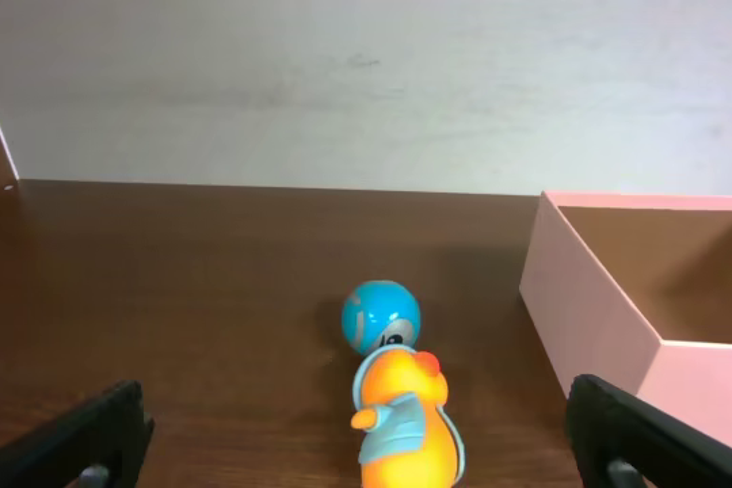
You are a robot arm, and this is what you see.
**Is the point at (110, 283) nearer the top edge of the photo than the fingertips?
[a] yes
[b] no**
a

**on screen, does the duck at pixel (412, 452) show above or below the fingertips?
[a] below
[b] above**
a

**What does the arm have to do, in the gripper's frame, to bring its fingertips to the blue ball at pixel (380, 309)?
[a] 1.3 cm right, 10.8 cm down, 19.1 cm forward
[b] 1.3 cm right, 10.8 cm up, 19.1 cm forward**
a

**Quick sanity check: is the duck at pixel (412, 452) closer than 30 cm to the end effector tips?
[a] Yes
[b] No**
a

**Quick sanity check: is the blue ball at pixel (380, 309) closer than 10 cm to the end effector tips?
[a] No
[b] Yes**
a

